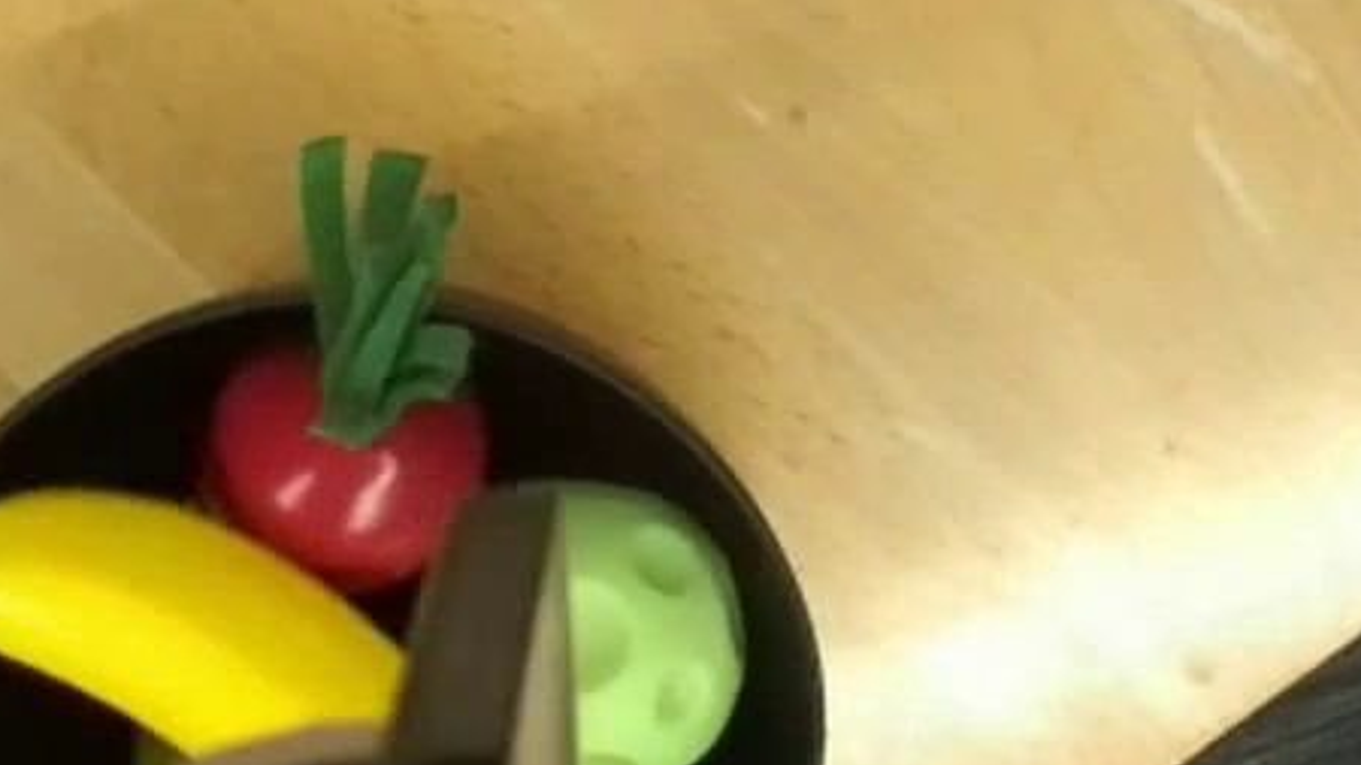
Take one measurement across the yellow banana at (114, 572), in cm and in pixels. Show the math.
Physical size ≈ 3.4 cm
Edge pixels: (80, 687), (138, 496)
Apparent size = √((138 - 80)² + (687 - 496)²) = 200 px
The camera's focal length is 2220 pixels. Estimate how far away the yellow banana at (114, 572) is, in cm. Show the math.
Distance = focal length × physical size / apparent size = 2220 × 3.4 / 200 = 37.7 cm
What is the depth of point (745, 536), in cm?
40.8
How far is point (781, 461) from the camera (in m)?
0.47
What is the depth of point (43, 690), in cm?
42.5
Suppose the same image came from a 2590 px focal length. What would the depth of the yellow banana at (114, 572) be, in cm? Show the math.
Distance = focal length × physical size / apparent size = 2590 × 3.4 / 200 = 44.0 cm
